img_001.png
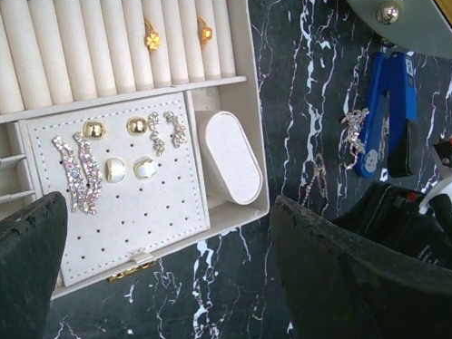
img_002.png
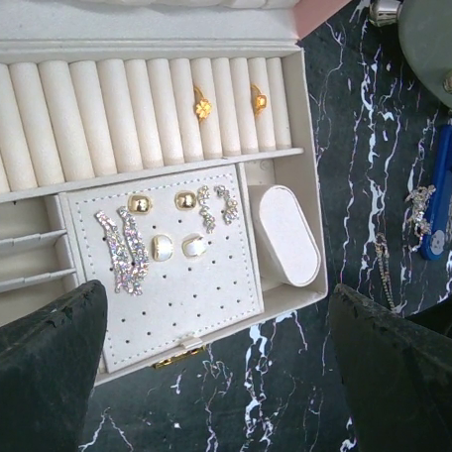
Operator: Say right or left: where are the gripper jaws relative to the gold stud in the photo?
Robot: right
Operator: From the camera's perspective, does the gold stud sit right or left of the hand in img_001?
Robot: left
